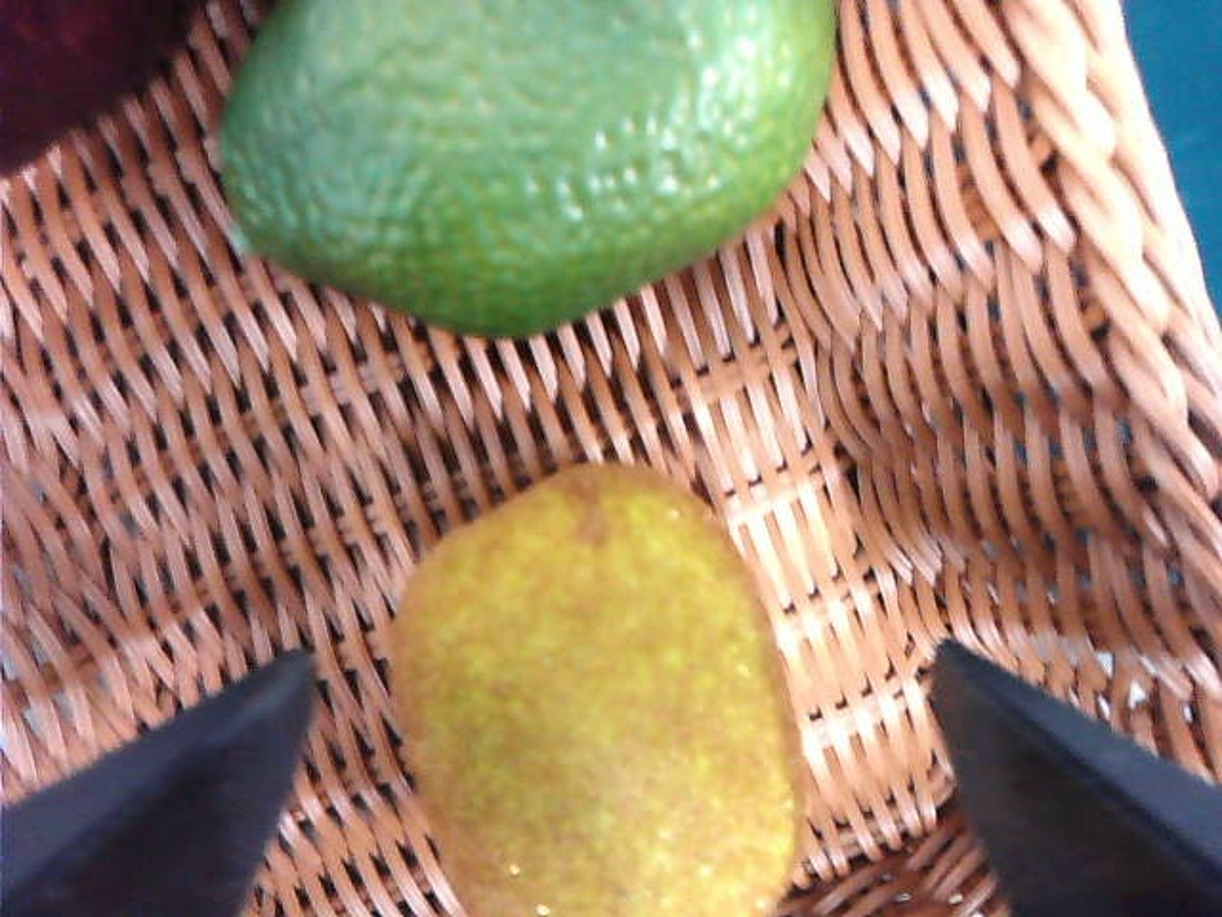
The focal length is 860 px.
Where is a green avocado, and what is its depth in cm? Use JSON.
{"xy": [526, 144], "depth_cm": 10.2}
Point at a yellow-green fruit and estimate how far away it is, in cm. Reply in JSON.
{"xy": [602, 698], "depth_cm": 11.3}
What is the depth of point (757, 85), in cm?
10.4
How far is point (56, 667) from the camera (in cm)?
15.9
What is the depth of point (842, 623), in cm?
16.0
